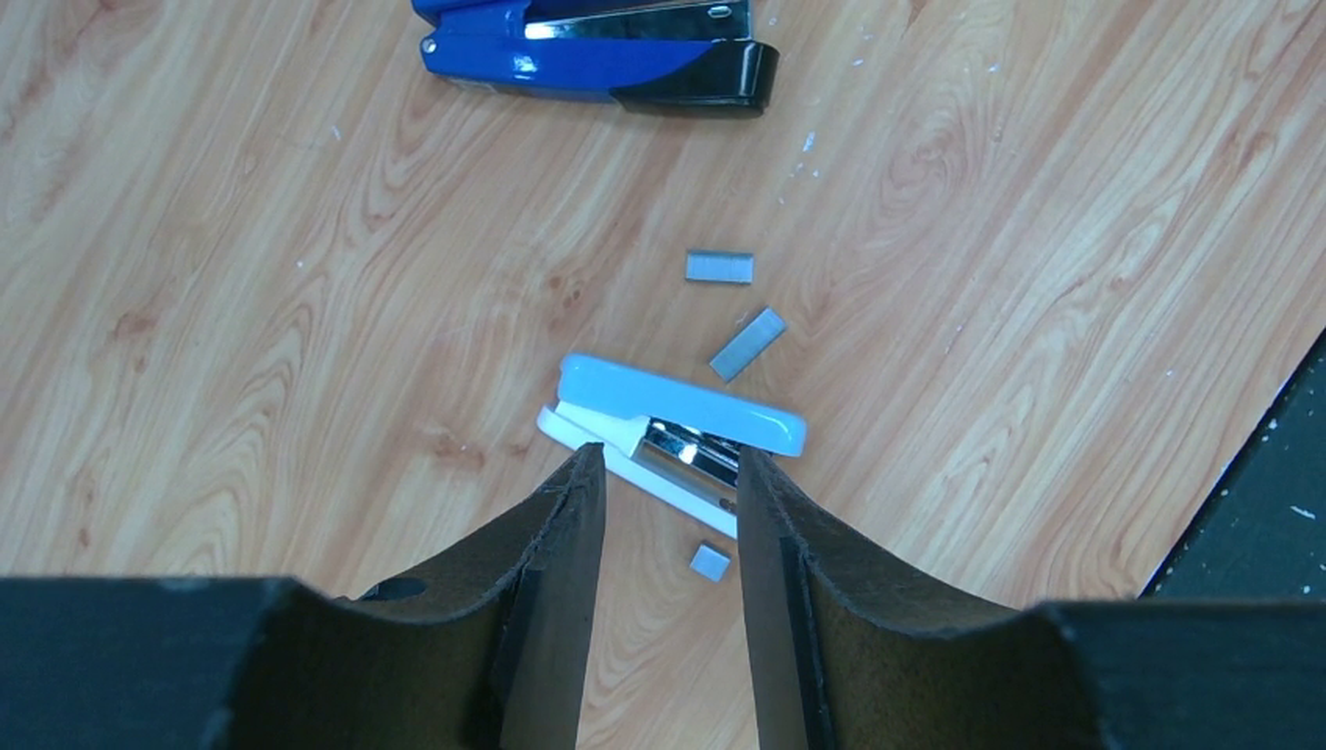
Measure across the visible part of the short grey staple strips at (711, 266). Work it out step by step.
Physical size ≈ 3.0 cm
Edges: (685, 265), (754, 269)
Size in pixels = sqrt((754 - 685)^2 + (269 - 265)^2) = 69 px
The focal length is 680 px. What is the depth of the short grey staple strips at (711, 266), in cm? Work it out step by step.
Distance from the camera = focal length * physical size / size in pixels = 680 * 3.0 / 69 = 29.6 cm
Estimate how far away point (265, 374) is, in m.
0.327
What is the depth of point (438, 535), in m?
0.318
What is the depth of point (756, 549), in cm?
11.0
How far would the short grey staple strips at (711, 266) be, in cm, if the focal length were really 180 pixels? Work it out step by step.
Distance from the camera = focal length * physical size / size in pixels = 180 * 3.0 / 69 = 7.8 cm
